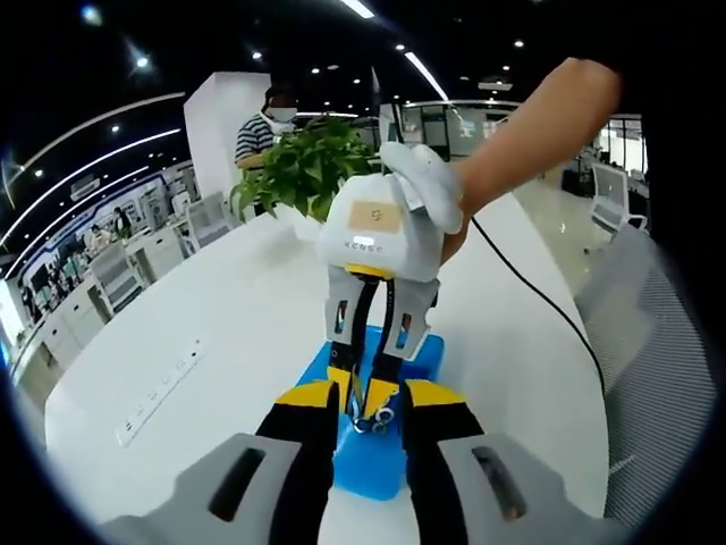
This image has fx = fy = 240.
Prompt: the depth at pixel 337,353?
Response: 18.3 centimetres

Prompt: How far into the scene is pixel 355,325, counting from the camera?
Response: 18.4 centimetres

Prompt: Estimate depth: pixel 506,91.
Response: 373.5 centimetres

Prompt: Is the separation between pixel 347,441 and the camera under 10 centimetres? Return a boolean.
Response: false

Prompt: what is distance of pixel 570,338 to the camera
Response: 23.6 centimetres

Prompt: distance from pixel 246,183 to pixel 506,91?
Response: 633.3 centimetres

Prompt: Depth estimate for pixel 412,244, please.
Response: 11.1 centimetres

